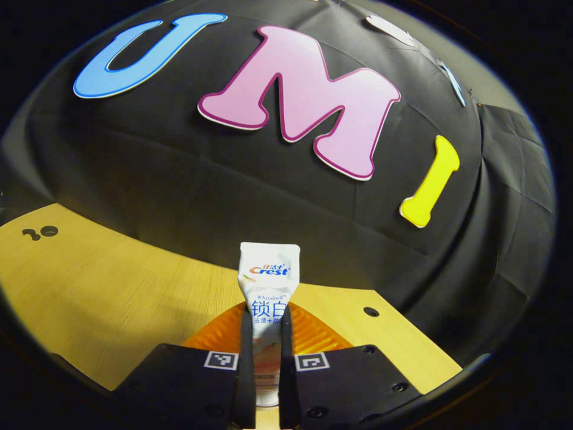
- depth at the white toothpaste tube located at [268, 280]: 4.7 in
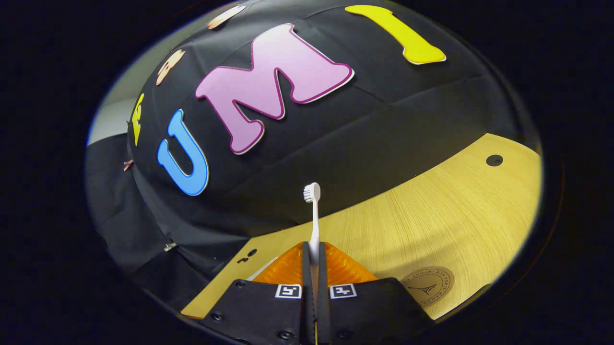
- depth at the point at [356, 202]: 16.6 in
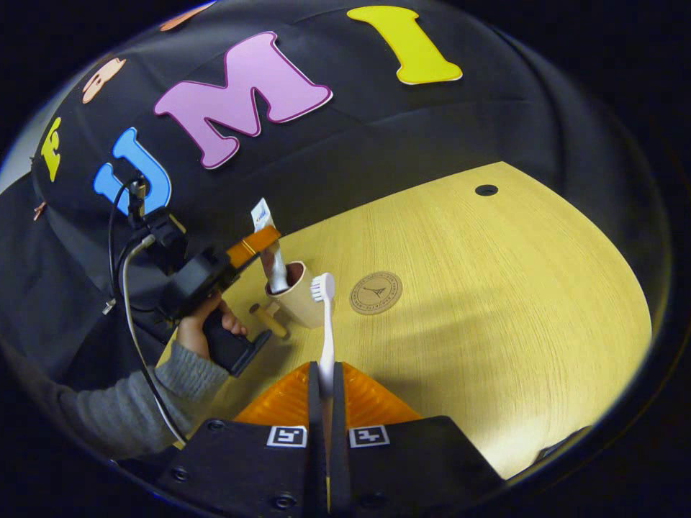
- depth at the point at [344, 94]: 14.9 in
